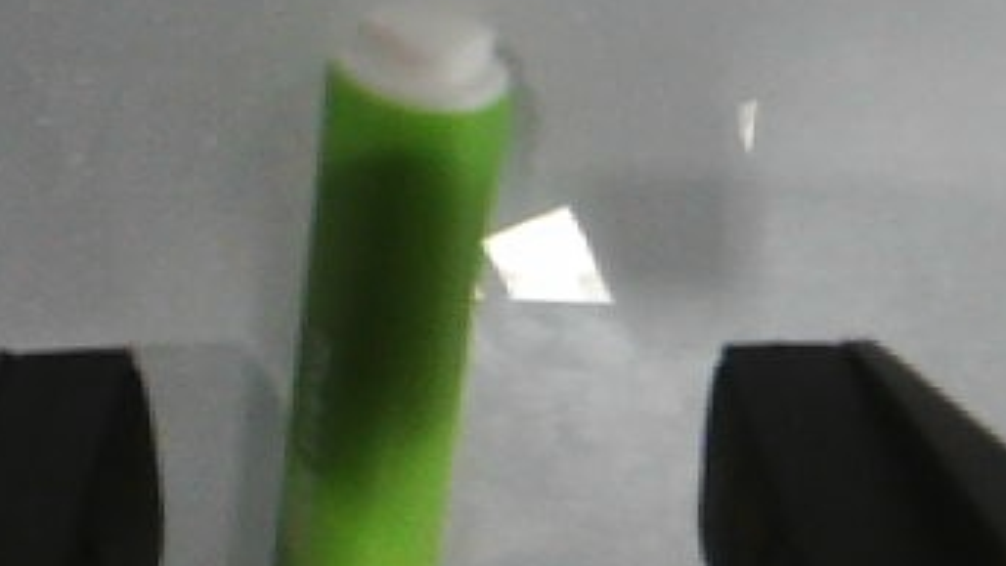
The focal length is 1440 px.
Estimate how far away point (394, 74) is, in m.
0.12
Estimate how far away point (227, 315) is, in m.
0.14
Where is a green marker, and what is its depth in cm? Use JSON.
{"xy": [415, 136], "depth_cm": 11.8}
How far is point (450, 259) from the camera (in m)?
0.12
